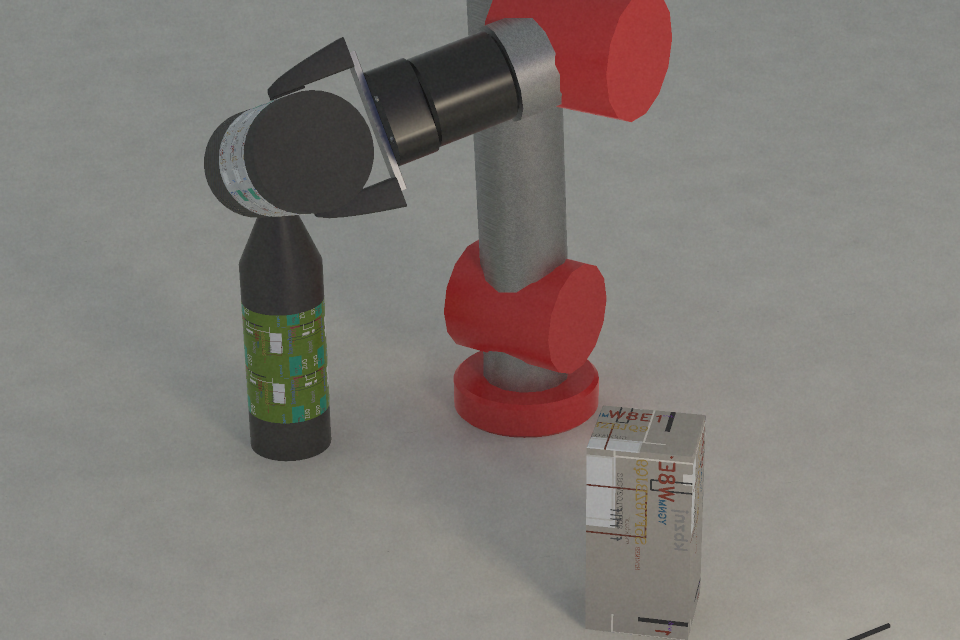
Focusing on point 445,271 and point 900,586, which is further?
point 445,271

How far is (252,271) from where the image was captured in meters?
2.019

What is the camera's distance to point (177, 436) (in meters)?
2.139

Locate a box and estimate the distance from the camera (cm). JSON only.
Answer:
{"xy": [644, 521], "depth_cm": 177.5}

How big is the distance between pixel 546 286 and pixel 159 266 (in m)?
0.591

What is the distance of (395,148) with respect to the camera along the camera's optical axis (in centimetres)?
176.7

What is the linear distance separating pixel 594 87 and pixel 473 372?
0.477 metres

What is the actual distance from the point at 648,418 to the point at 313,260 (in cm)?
38.9

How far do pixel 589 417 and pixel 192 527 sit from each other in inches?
15.91

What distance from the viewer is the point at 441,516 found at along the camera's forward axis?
199.8cm

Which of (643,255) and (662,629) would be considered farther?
(643,255)

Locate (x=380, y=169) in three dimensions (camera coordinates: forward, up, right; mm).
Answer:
(2745, 184, -121)

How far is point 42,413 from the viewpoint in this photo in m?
2.185

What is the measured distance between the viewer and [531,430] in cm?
211.9

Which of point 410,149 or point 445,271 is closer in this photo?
point 410,149

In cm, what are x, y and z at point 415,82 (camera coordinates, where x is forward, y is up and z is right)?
(176.0, 18.6, -5.0)

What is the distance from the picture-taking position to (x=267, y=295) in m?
2.020

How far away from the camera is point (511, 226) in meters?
2.056
